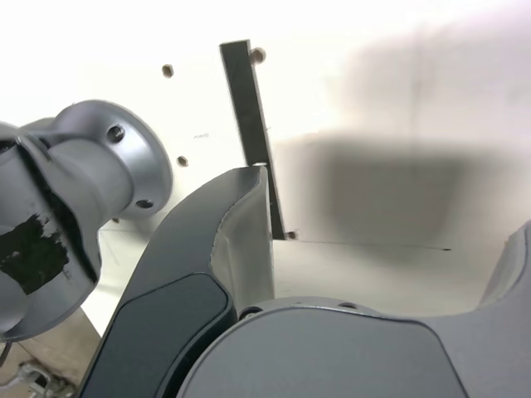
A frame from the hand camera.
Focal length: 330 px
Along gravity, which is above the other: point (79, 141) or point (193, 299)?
Point (193, 299)
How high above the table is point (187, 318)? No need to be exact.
16 centimetres
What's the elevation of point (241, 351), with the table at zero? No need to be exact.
17 centimetres
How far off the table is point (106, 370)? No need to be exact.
18 centimetres
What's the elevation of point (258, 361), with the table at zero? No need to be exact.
17 centimetres
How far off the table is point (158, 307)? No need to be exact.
16 centimetres
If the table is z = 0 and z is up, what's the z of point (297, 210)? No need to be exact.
0 centimetres
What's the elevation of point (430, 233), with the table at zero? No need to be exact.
0 centimetres
